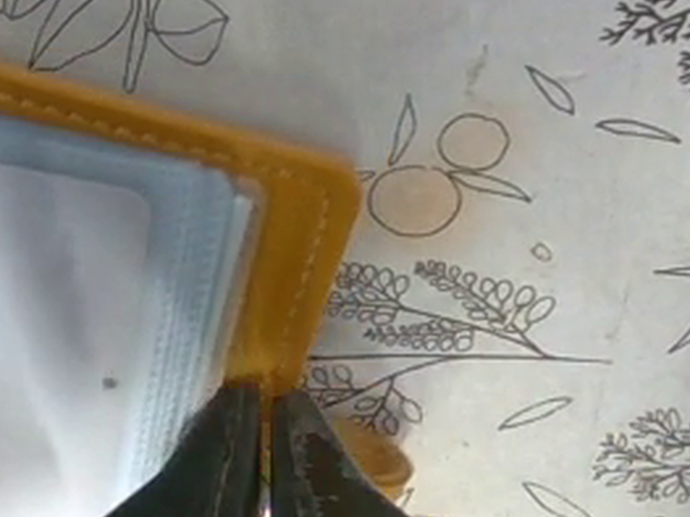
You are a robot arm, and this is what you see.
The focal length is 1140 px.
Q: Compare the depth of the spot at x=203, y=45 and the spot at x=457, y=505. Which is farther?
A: the spot at x=457, y=505
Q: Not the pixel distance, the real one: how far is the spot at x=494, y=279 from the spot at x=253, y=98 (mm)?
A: 40 millimeters
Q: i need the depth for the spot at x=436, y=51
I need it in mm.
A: 136 millimeters
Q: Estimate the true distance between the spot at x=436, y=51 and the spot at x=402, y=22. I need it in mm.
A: 5 millimeters
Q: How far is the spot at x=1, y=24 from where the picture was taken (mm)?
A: 137 millimeters
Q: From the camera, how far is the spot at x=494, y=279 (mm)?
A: 152 millimeters
